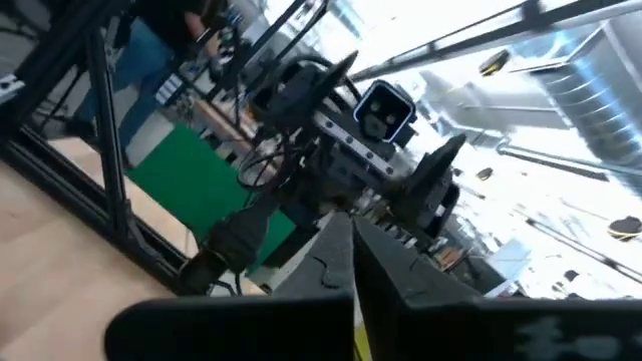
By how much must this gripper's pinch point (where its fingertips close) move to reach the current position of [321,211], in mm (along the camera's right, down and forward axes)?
(-9, 16, 238)

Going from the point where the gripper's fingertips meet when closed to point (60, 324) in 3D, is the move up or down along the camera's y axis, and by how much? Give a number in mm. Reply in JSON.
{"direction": "down", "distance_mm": 140}

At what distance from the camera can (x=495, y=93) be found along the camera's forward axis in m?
3.48

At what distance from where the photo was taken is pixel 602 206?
3.35 m

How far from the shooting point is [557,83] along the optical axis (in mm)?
2206

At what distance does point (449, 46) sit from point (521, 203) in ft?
9.12

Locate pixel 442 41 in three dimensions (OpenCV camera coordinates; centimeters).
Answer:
(91.3, -101.3, 240.0)

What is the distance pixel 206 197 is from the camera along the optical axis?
1.69 meters

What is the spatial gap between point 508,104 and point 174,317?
4.14 metres

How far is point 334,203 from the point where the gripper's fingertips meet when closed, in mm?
210

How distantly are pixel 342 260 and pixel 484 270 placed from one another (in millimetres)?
4054

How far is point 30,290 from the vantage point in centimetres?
35.4

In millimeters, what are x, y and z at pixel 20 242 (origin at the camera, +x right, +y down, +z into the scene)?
(-359, 77, 387)

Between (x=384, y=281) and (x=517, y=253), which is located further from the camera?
(x=517, y=253)

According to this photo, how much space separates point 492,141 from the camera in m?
4.24

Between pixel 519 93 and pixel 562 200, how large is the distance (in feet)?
4.91

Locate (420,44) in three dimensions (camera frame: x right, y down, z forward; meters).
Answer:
(0.862, -1.139, 2.762)

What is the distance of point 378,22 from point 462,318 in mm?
3634

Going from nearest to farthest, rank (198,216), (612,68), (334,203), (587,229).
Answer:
(334,203) → (198,216) → (612,68) → (587,229)

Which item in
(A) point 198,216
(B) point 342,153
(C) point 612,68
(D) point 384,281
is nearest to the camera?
(D) point 384,281

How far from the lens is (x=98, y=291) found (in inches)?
16.34

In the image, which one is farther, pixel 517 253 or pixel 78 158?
pixel 517 253

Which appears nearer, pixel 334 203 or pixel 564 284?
pixel 334 203

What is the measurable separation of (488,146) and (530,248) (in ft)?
4.44

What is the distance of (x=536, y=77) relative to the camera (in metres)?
2.31

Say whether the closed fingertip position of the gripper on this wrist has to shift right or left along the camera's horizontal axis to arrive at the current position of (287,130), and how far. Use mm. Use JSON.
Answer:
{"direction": "left", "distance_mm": 37}

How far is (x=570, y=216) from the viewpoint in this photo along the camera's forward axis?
372.8 cm
